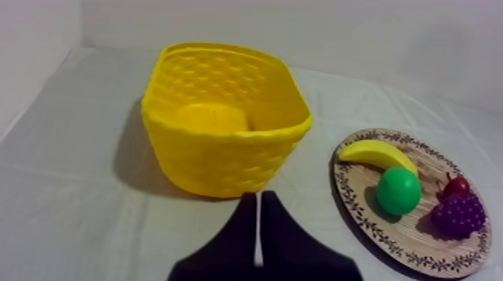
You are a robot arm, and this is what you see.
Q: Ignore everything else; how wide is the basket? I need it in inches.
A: 6.8in.
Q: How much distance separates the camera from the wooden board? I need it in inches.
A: 12.3in.
